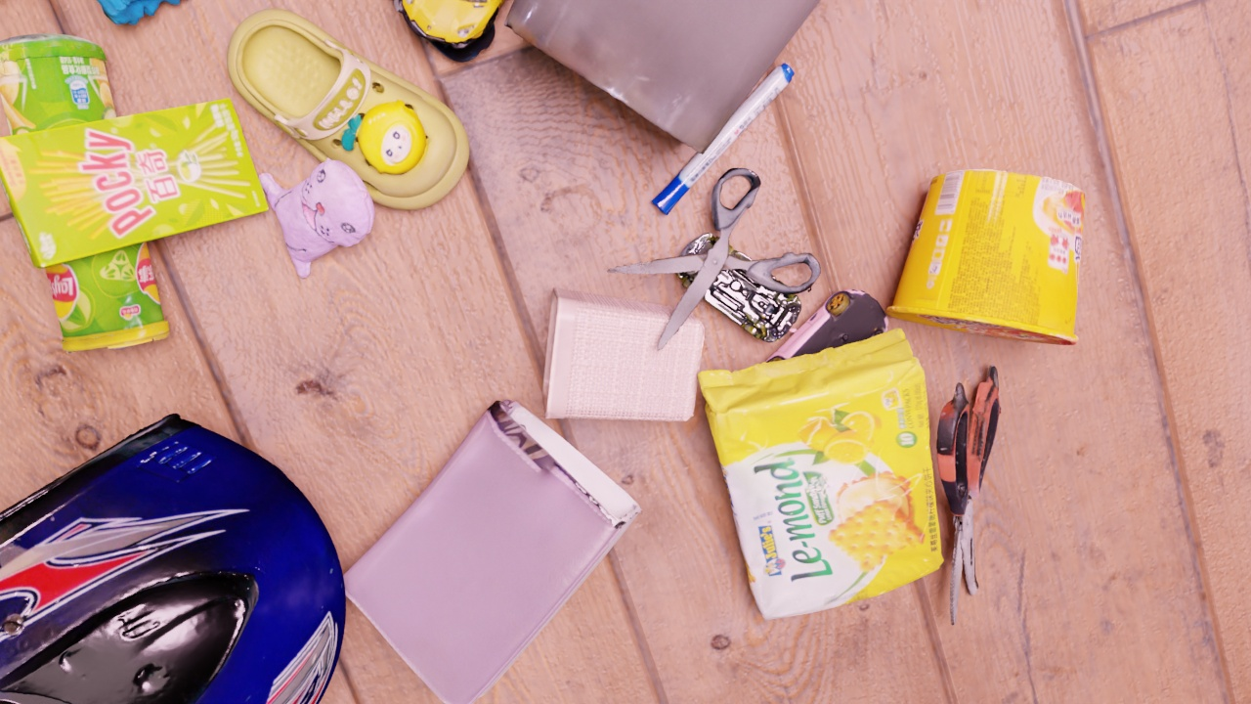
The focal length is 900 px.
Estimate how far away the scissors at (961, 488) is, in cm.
72.8
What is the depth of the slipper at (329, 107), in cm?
64.4
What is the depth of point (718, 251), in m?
0.662
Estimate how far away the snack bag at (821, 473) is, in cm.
70.4
